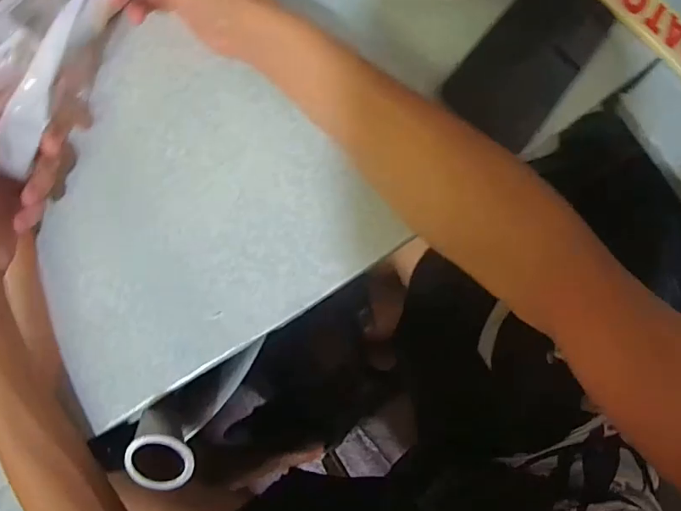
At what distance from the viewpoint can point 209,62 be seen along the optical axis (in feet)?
1.163

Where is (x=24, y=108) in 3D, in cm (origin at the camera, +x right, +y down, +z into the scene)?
(-21.2, -9.0, 28.9)

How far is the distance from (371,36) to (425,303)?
0.893 feet

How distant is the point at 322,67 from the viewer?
294mm

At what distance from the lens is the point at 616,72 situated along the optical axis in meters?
0.351

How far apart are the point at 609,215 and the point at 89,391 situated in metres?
0.644

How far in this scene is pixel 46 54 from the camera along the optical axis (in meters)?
0.284

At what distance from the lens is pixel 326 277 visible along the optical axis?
1.153 feet

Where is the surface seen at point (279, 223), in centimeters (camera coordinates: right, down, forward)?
(-4.2, -2.2, 35.5)

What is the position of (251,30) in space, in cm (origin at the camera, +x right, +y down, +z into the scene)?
(-5.4, -13.3, 28.7)

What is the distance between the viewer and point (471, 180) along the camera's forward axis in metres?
0.294

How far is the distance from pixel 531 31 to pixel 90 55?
388 mm

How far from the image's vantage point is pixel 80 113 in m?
0.347

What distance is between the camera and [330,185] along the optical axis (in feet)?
1.164

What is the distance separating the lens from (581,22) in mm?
423
